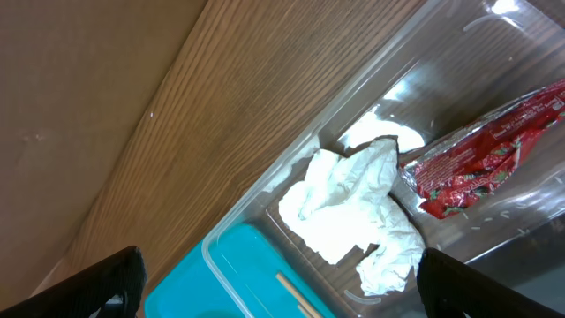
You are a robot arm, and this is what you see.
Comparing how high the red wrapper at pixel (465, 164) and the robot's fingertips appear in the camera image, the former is higher.
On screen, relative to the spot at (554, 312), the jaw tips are higher.
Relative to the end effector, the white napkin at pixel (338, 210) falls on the right.
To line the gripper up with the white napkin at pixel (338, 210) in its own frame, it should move 0.053 m to the right and 0.082 m down.
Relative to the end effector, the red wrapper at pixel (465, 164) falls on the right.
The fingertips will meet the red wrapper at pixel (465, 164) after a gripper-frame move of 0.137 m to the right, 0.021 m down and 0.118 m forward.
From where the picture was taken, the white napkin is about 0.263 m away.
